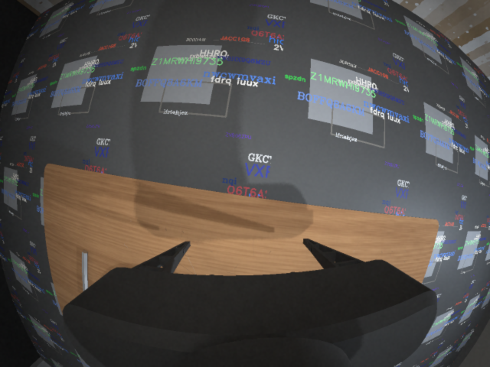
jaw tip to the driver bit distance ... 20.6cm
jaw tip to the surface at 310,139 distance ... 11.0cm
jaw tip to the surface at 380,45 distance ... 28.6cm
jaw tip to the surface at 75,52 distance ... 34.6cm
